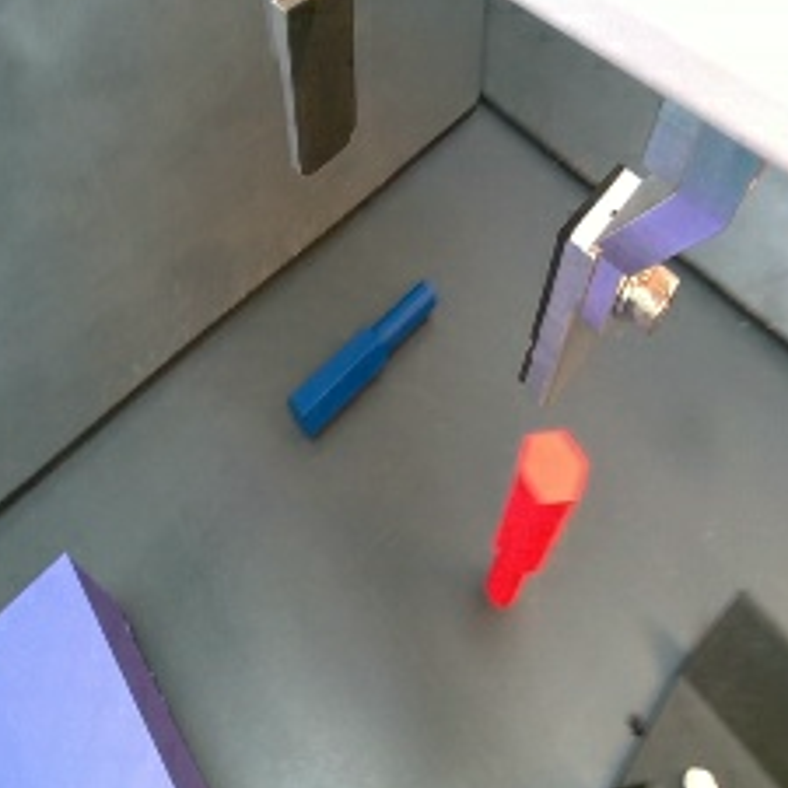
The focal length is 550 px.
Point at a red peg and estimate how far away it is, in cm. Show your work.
Position in the image: (551, 478)
Edges: (507, 513), (561, 527)
Size in pixels = √((561 - 507)² + (527 - 513)²) = 56 px
True size ≈ 2.0 cm
Depth = focal length × true size / size in pixels = 550 × 2.0 / 56 = 19.6 cm
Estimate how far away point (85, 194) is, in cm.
29.1
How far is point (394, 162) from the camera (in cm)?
39.0
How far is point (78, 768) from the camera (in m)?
0.19
